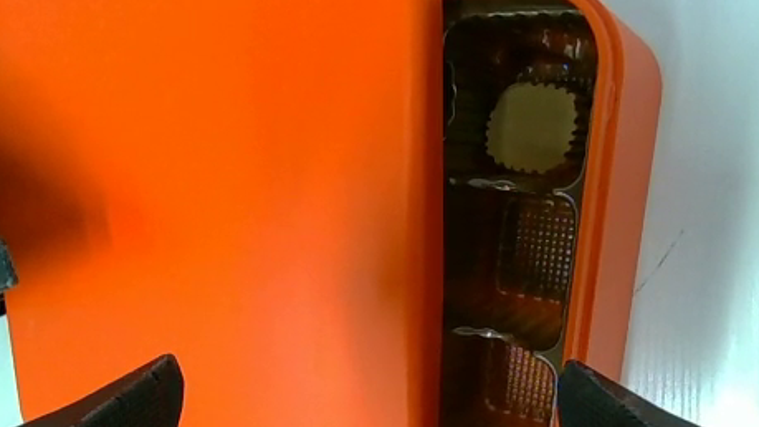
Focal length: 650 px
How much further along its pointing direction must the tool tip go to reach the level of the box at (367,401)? Approximately 0.5 inches
